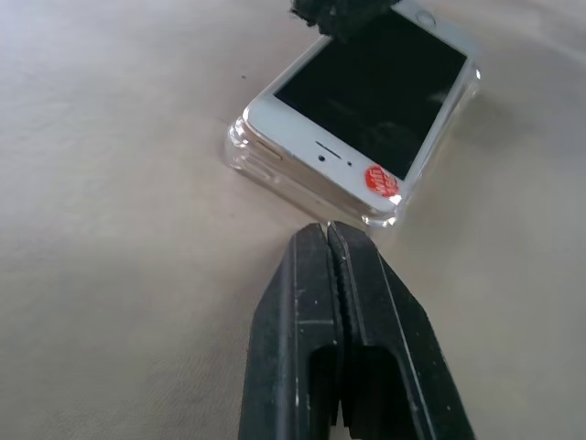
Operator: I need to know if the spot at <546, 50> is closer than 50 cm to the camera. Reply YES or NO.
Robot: YES
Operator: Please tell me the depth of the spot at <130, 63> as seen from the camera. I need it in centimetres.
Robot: Maybe 13.3 cm.
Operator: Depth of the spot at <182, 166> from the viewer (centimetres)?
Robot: I'd estimate 11.1 cm.
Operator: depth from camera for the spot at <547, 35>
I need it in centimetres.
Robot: About 23.1 cm from the camera.
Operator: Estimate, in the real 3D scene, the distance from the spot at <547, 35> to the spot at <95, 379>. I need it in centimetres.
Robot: About 30.1 cm apart.
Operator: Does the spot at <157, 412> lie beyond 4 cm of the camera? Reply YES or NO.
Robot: YES
